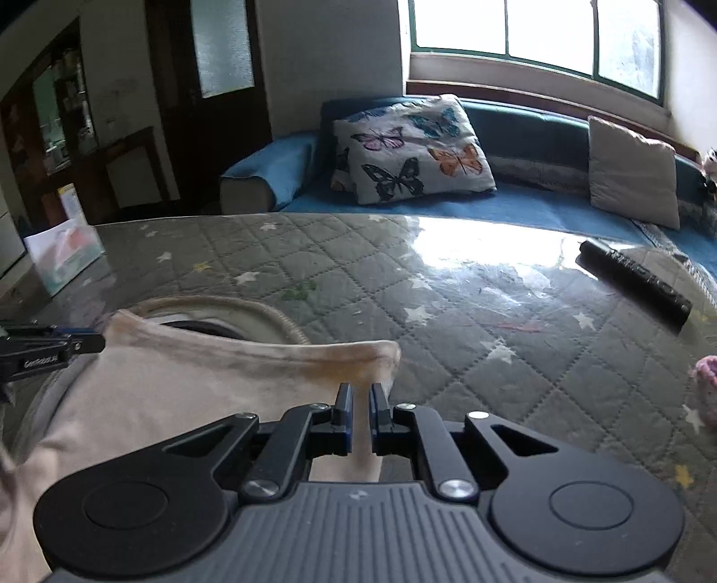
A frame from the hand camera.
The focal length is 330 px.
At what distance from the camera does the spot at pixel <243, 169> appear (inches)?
43.2 inches
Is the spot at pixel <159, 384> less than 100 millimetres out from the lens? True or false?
False
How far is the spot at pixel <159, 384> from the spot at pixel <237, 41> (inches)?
94.7 inches
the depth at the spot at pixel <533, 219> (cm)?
110.7 centimetres
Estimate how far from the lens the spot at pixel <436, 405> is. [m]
0.202 metres
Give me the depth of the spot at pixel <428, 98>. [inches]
51.0 inches
